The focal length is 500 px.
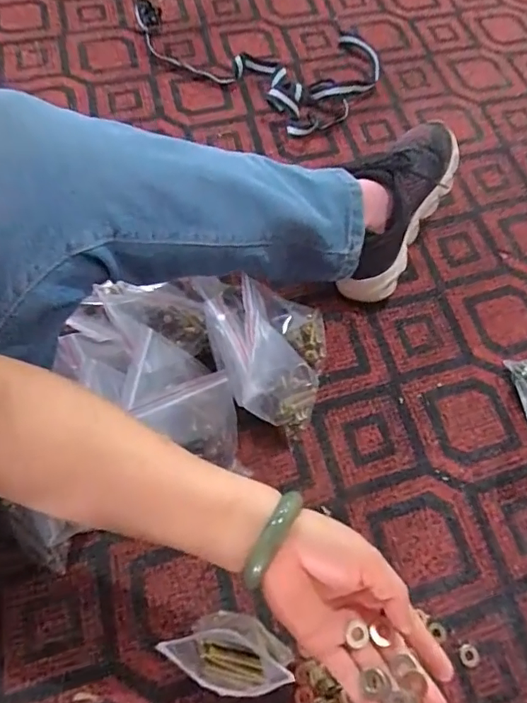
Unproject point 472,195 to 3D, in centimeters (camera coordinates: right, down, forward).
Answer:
(29.8, -22.2, 70.0)

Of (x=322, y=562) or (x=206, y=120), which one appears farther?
(x=206, y=120)

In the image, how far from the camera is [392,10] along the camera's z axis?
84.4 centimetres

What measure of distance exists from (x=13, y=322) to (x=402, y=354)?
16.00 inches

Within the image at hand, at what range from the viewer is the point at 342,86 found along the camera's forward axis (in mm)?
734

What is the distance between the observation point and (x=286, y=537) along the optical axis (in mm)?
331

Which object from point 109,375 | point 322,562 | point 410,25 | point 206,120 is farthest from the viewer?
point 410,25

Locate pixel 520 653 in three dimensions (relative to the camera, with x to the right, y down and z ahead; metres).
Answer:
(0.234, 0.274, 0.454)

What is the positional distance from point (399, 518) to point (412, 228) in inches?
13.41

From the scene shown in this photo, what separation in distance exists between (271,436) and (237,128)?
459 millimetres

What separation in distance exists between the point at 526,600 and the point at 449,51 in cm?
80.7

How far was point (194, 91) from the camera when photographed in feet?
2.501

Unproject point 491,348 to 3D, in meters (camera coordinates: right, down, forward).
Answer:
(0.273, -0.004, 0.591)

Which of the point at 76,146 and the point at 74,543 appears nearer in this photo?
the point at 76,146

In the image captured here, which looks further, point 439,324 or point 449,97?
point 449,97

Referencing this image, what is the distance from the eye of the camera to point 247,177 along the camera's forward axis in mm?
451

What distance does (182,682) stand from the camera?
0.444 metres

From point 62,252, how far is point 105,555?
294mm

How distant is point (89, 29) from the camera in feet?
2.708

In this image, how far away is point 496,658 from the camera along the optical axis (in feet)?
1.487

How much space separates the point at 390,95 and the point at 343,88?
7.8 cm

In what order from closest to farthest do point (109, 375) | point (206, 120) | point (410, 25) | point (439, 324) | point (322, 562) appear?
point (322, 562)
point (109, 375)
point (439, 324)
point (206, 120)
point (410, 25)

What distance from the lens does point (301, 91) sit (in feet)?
2.426
